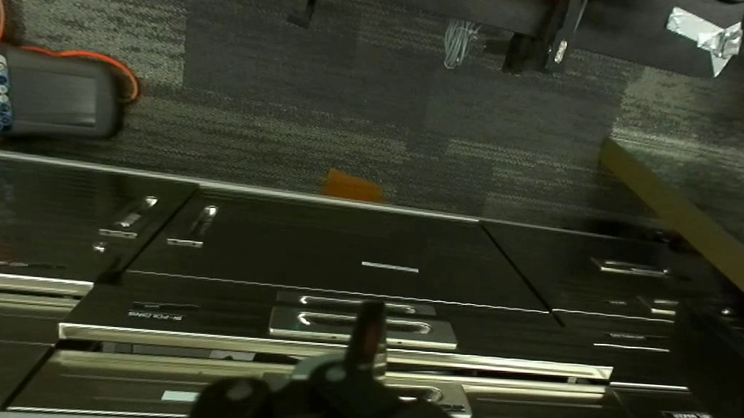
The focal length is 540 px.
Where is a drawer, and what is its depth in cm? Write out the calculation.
Pixel: (248, 239)
Edges: (164, 230), (512, 267)
Apparent size = sqrt((512 - 164)^2 + (267 - 230)^2) = 350 px
Real size: about 54.9 cm
Depth = focal length * real size / apparent size = 540 * 54.9 / 350 = 84.7 cm
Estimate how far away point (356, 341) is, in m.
0.131
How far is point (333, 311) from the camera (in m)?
0.649
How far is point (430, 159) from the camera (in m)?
1.274
